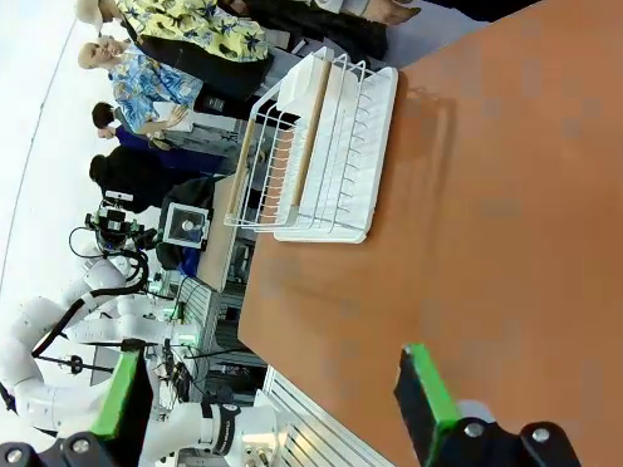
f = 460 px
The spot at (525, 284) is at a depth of 43.7 centimeters.
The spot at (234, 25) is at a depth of 186.3 centimeters.
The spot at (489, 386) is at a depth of 44.4 centimeters.
